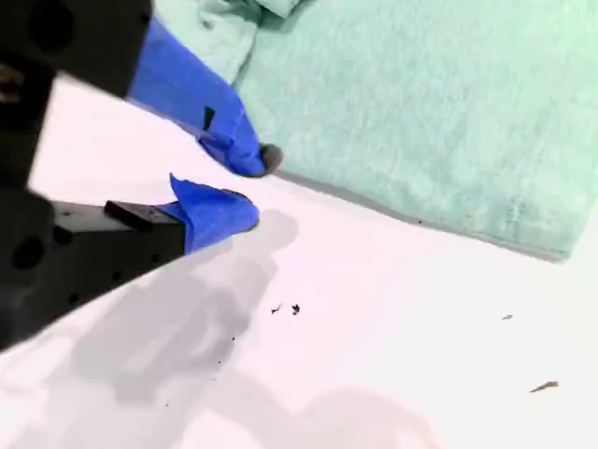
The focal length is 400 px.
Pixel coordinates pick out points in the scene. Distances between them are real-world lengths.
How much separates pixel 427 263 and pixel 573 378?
0.189 ft

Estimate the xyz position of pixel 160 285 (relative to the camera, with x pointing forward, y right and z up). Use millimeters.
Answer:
(172, -68, -32)

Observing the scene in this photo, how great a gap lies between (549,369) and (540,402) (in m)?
0.01

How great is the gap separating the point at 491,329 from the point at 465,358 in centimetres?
1.4

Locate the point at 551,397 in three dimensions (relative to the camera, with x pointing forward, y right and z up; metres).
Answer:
(0.128, 0.072, -0.062)

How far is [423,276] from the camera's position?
0.15 m

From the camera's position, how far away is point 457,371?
136 mm

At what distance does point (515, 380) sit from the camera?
0.13 metres

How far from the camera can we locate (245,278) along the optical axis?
166mm

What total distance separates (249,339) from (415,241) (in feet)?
0.25

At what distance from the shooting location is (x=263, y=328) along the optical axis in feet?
0.51

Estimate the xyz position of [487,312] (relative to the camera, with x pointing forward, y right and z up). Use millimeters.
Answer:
(142, 58, -37)

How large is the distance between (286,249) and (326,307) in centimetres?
3.2

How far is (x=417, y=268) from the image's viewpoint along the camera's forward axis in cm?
15.3

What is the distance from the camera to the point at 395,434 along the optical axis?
0.432 feet

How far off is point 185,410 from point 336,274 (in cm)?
7.6

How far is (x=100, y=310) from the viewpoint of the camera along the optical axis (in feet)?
0.57

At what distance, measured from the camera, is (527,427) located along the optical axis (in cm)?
12.6
